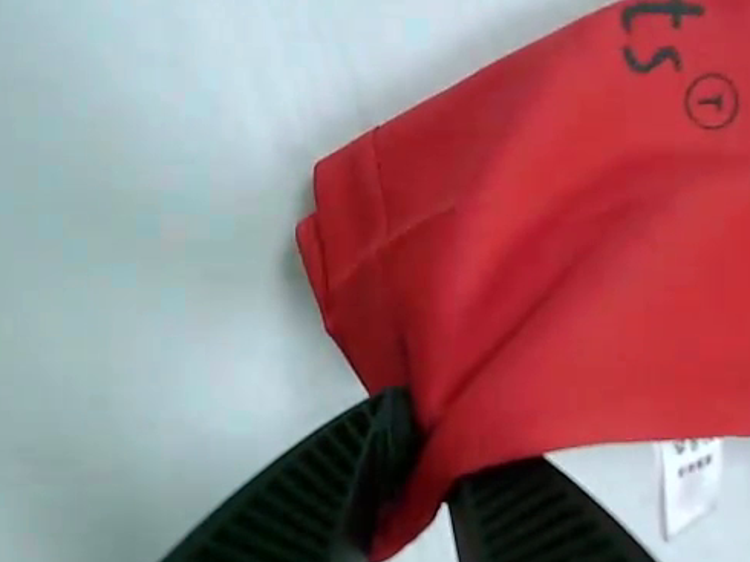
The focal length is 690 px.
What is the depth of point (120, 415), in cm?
18.9
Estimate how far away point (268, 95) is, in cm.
15.9
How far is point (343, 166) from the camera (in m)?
0.157
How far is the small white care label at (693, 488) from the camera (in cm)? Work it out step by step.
Physical size: about 1.6 cm
Edges: (660, 490), (719, 488)
Size in the image = sqrt((719 - 660)^2 + (490 - 488)^2) = 59 px
Distance from the camera = focal length * physical size / size in the image = 690 * 1.6 / 59 = 18.7 cm
